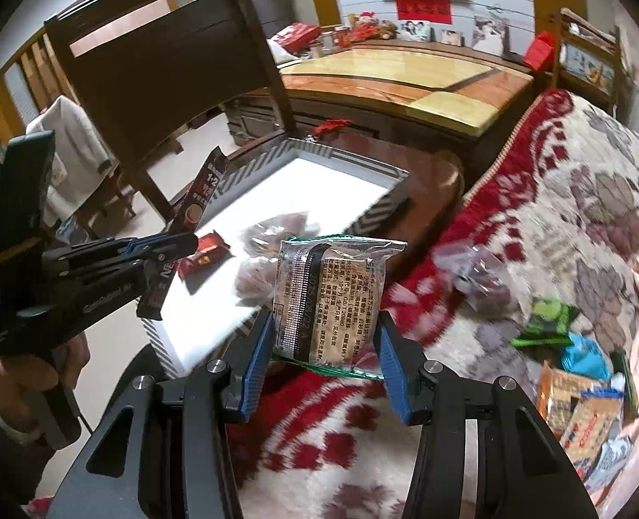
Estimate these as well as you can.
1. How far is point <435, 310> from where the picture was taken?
The depth is 221 millimetres.
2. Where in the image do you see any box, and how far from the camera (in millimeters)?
<380, 208>, 265 millimetres
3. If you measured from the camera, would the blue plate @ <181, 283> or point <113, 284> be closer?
There isn't a blue plate in this view.
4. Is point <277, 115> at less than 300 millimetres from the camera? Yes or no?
no
